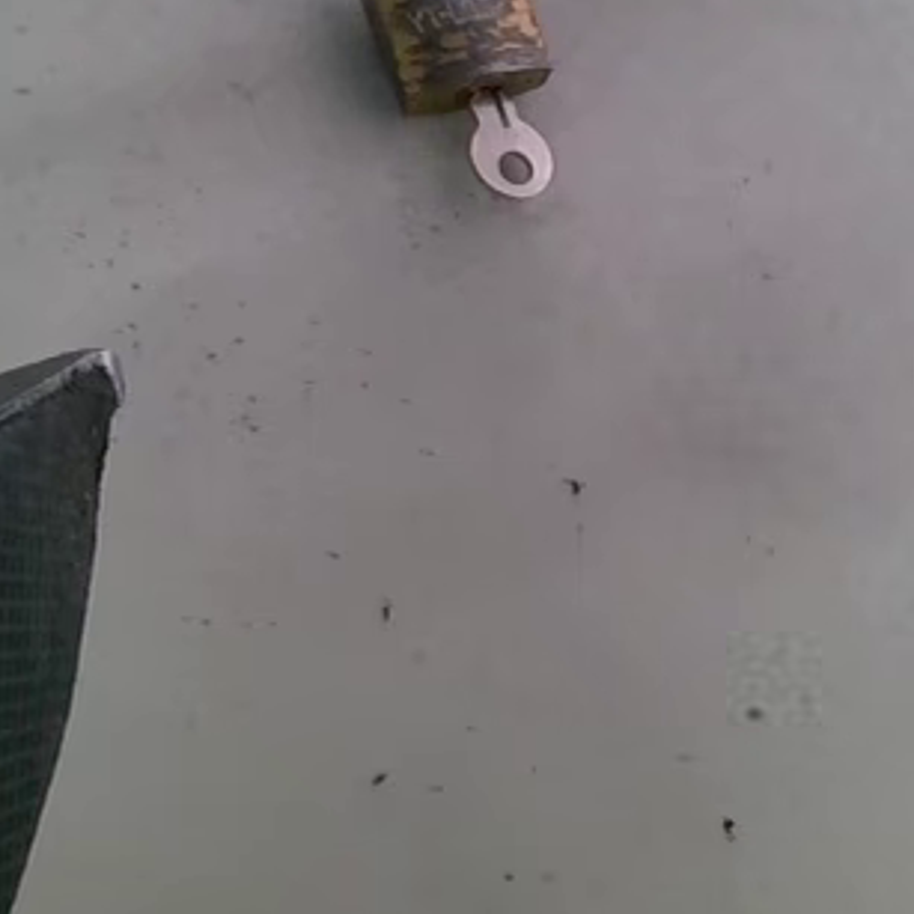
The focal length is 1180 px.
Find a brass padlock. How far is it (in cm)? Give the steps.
Location: (451, 7)
Edge pixels: (385, 56), (530, 1)
Size in pixels = √((530 - 385)² + (56 - 1)²) = 155 px
Real size ≈ 2.5 cm
Distance from the camera = focal length · real size / size in pixels = 1180 · 2.5 / 155 = 19.0 cm
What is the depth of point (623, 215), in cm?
19.0
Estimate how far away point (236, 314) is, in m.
0.175
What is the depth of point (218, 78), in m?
0.188
